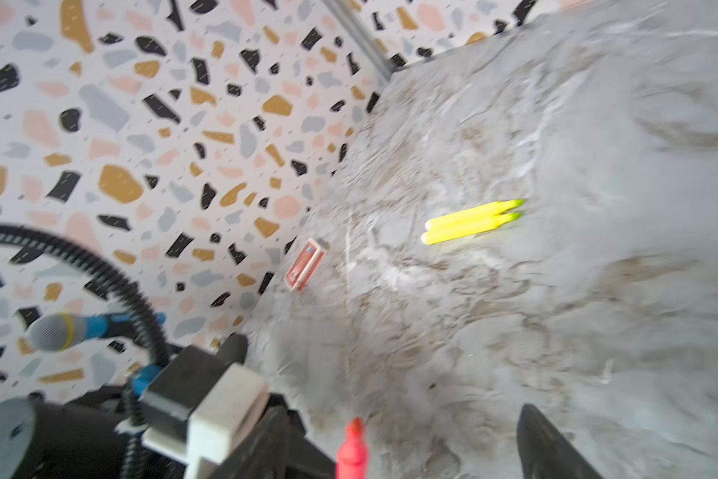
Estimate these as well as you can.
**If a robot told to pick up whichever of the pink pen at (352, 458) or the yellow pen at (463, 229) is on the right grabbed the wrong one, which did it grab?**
the pink pen

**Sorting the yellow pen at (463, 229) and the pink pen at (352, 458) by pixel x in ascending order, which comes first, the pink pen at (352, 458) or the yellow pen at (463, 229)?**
the pink pen

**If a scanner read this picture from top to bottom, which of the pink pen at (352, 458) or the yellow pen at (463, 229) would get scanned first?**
the yellow pen

